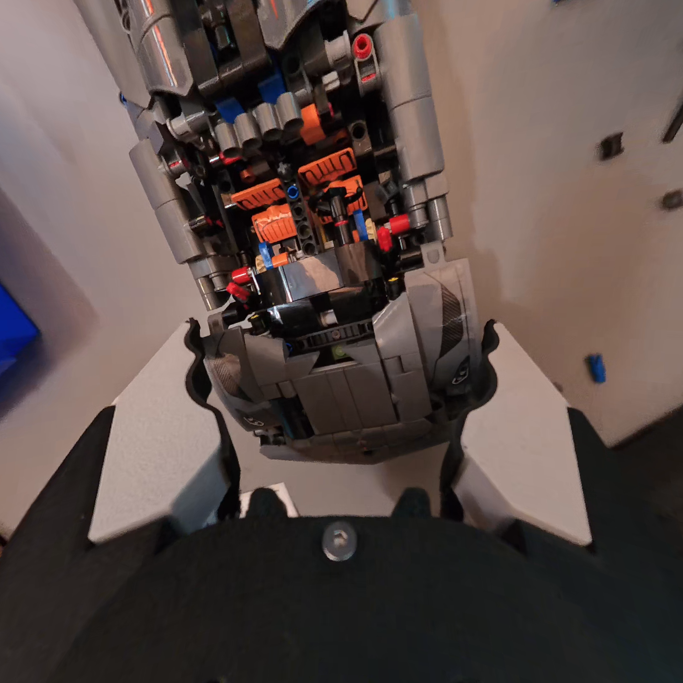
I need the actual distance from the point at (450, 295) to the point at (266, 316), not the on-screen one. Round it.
8 cm

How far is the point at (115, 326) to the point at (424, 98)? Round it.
22 cm

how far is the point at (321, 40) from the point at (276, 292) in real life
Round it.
9 cm

